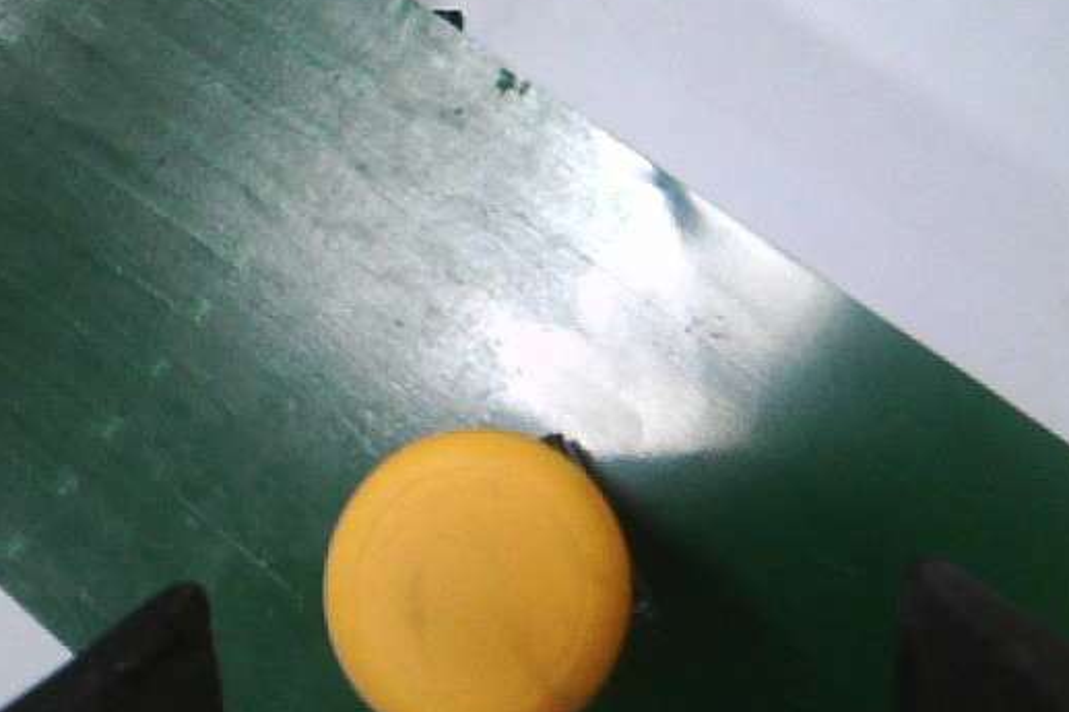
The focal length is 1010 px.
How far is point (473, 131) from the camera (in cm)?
20.6
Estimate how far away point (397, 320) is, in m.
0.20
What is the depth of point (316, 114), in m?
0.21
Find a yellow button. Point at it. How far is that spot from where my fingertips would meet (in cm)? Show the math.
Where the fingertips would meet: at (572, 653), depth ≈ 11.7 cm
Yellow button: at (477, 578), depth ≈ 12.5 cm
Forward = object depth − fingertip depth = 12.5 − 11.7 = 0.8 cm
Right of the fingertips ≈ -1.1 cm
Down from the fingertips ≈ -0.7 cm
Straight-line distance = √(forward² + right² + down²) = √(0.8² + (-1.1)² + (-0.7)²) = 1.5 cm
